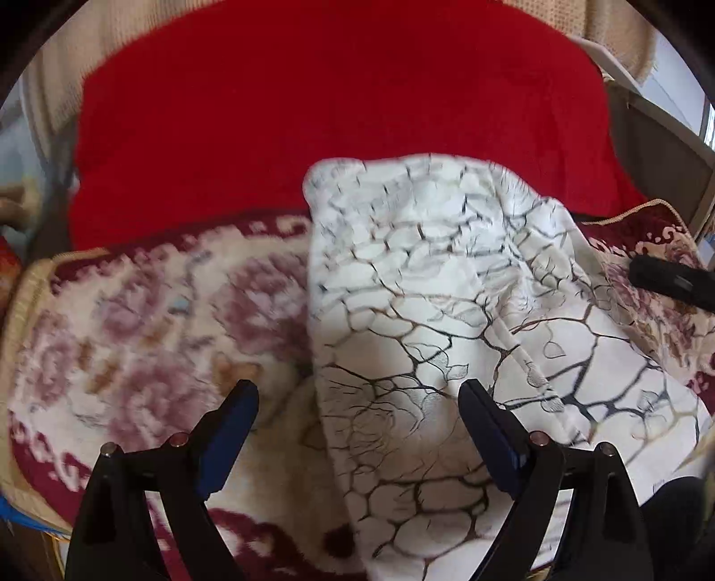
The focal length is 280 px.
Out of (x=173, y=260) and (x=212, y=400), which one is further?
(x=173, y=260)

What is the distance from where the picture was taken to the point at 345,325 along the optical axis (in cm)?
14.1

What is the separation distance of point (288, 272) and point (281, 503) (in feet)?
0.68

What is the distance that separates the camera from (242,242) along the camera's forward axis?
0.31m

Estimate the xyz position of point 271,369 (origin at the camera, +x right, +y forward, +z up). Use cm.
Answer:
(-6.7, 20.6, -4.9)

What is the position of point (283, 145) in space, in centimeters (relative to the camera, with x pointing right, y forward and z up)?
(-11.2, 35.7, 24.7)

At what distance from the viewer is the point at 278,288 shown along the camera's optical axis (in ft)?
0.84

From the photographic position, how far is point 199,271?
0.28 metres

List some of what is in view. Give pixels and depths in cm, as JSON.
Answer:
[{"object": "red cushion", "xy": [335, 112], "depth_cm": 34.7}, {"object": "floral blanket", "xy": [134, 340], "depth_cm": 22.3}]

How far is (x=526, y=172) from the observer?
1.263 feet

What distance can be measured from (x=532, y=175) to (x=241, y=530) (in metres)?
0.62

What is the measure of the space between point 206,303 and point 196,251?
4.04 inches

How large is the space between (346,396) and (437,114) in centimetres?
44.3

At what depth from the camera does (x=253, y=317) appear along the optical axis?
23.6cm

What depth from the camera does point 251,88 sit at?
30.1 centimetres

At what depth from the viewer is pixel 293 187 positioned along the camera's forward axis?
0.38m

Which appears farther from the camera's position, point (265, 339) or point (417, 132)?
point (417, 132)

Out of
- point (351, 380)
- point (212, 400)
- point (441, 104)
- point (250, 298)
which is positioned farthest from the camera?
point (441, 104)
